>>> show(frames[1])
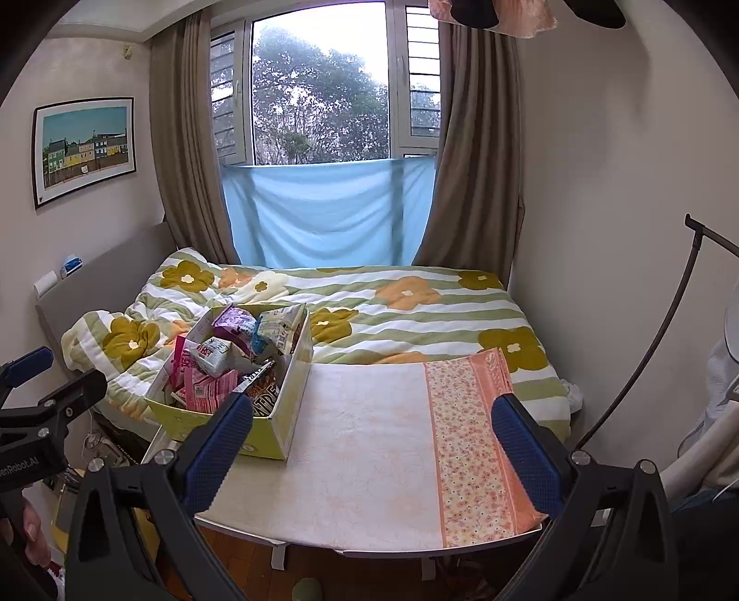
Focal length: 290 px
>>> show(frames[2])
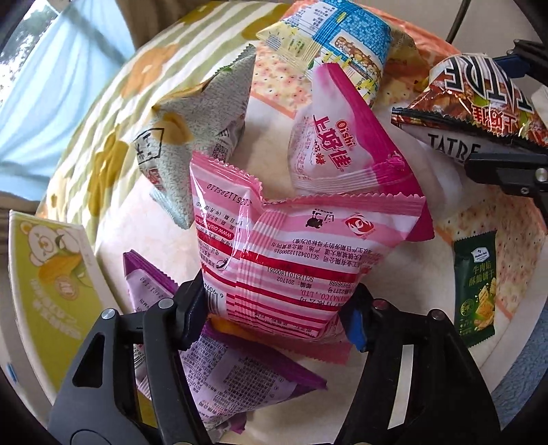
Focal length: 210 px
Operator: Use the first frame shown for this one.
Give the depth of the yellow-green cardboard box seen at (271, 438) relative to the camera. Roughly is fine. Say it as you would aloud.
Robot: three hundred fifty-one millimetres
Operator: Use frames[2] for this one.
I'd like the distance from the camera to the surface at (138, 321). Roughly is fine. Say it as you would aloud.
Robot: sixty-two millimetres
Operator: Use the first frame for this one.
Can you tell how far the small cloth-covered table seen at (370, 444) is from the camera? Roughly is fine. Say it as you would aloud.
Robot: four hundred twenty-two millimetres
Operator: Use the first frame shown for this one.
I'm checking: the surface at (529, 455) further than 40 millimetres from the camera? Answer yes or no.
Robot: yes
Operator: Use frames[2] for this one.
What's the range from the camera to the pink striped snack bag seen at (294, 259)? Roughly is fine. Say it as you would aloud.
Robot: sixty-nine millimetres
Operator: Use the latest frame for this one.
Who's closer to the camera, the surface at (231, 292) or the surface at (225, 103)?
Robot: the surface at (231, 292)
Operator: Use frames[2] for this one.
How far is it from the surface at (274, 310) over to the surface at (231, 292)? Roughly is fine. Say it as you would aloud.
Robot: eighteen millimetres
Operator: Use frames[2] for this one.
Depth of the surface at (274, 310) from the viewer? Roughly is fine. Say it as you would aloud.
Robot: seventy-four millimetres
